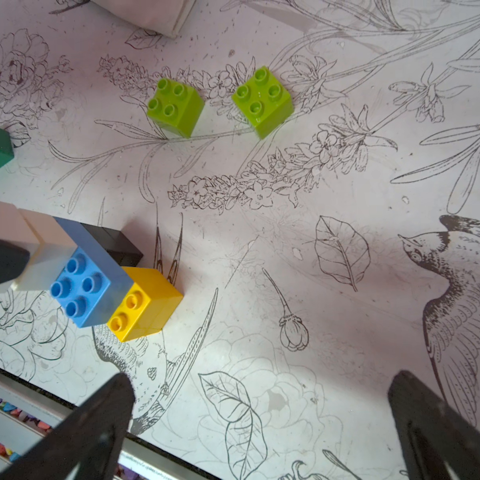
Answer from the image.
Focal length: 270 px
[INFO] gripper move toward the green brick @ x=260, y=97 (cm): 0.2 left / 8.4 up / 14.4 forward
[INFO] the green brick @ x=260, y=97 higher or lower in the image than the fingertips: higher
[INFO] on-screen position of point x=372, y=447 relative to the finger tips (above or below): below
